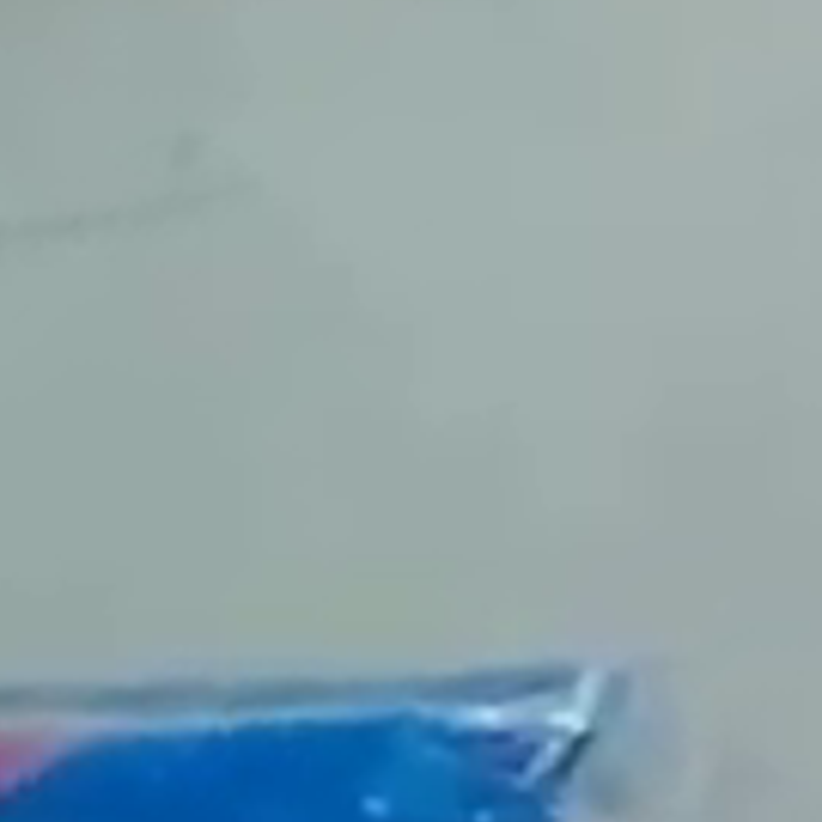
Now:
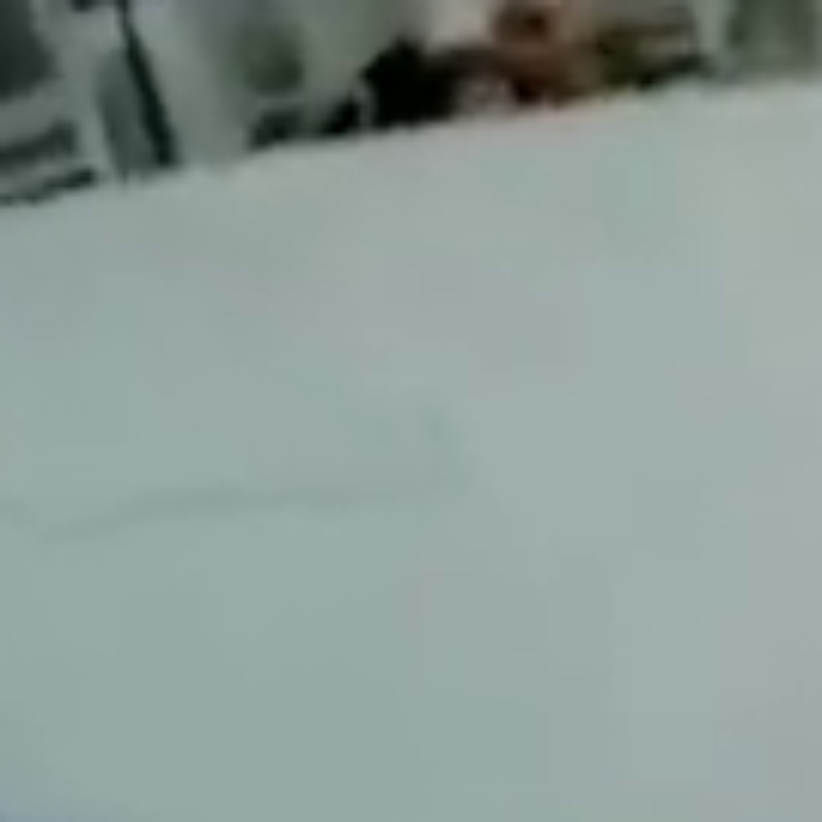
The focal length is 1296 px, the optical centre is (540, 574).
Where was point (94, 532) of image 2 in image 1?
out of view
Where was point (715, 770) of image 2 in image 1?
[472, 497]
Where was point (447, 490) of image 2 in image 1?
[195, 202]
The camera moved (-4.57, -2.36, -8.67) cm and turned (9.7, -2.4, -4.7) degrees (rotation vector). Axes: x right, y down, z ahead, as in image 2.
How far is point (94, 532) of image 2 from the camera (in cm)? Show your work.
Match in image 1: out of view, so can't triangulate
Estimated depth ≈ 49.4 cm
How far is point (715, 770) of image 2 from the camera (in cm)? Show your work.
Match in image 1: (472, 497)
Lens distortion: small
Without the rotation = (472, 497) rotated by (-9.7, 2.4, 4.7) degrees = (524, 714)
Parallax in x = 524 − 715 = -191 px
Pixels from centre = 524 − 540 = -16 px
Depth = (focal length × move right − pixels from centre × move ahead) / parallax = (1296 × (-4.57) − (-16) × (-8.67)) / (-191) = (-5922.72 − 138.72) / (-191) = -6061.44 / (-191) = 31.7 cm
